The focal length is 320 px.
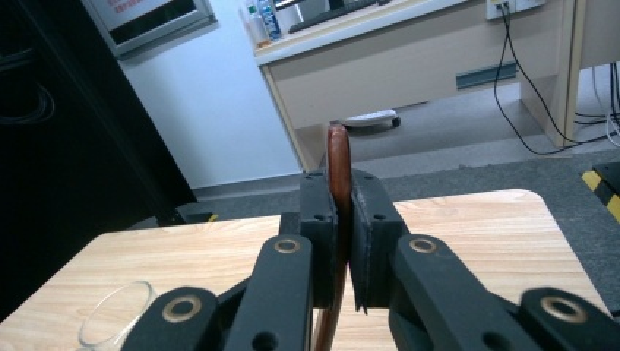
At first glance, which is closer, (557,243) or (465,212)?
(557,243)

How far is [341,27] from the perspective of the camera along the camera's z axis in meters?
1.284

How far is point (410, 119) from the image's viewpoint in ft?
6.430

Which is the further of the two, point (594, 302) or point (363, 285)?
point (594, 302)

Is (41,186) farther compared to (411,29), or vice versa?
(41,186)

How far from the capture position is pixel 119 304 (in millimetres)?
338

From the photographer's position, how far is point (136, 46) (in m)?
1.516

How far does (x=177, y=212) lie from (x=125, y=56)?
84.0 centimetres

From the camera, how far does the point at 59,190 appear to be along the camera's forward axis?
1.400 metres

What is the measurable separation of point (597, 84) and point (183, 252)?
182.0 cm

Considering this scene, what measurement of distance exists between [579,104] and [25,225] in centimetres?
245.9

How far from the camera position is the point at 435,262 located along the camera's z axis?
6.4 cm

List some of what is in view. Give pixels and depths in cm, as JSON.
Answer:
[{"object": "upright spoon handle", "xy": [339, 157], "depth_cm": 9.3}]

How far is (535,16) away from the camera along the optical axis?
1095 millimetres

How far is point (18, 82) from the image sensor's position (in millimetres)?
1288

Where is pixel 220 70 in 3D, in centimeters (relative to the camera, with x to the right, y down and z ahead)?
(-42.1, -49.5, 150.2)

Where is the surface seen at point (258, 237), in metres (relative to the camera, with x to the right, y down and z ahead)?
(-0.077, 0.094, 0.481)

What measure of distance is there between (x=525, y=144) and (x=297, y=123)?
104.2 centimetres
